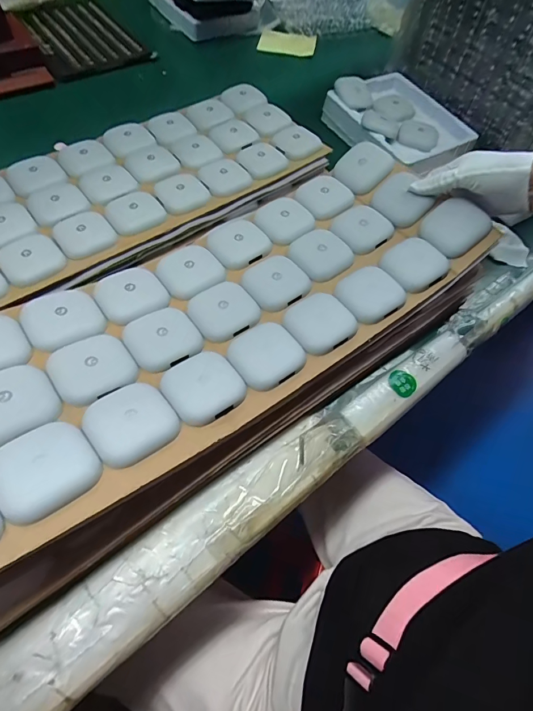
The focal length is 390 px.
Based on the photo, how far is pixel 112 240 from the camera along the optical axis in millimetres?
474

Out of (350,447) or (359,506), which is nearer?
(350,447)

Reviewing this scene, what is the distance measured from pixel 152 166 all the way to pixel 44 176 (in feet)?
0.459

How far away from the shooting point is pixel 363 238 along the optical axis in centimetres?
46.0

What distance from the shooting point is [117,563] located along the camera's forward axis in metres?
0.341

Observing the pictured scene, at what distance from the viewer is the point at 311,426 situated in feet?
1.373

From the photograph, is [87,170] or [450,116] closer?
[87,170]

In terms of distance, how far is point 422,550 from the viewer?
0.483 metres

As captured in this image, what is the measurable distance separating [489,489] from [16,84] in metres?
2.341

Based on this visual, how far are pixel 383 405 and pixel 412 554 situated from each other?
0.660ft

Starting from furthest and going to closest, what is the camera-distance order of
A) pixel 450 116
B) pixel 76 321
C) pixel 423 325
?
1. pixel 450 116
2. pixel 423 325
3. pixel 76 321

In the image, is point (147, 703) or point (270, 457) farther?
point (147, 703)

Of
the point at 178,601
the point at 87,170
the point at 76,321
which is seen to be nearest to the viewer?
the point at 178,601

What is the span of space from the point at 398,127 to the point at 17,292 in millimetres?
651

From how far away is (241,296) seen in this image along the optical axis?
0.412 m

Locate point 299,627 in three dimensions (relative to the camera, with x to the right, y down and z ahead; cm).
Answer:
(4.0, 33.2, 47.9)

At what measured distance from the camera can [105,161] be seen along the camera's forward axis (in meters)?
0.538

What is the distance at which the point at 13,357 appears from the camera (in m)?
0.340

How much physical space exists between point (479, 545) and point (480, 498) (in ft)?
5.826

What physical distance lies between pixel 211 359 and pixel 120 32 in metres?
0.829

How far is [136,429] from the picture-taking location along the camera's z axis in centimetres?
32.1

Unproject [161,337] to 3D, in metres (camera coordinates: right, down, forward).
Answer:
(-0.100, -0.017, 0.372)

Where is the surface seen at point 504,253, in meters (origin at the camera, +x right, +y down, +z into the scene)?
(0.342, -0.147, 0.564)
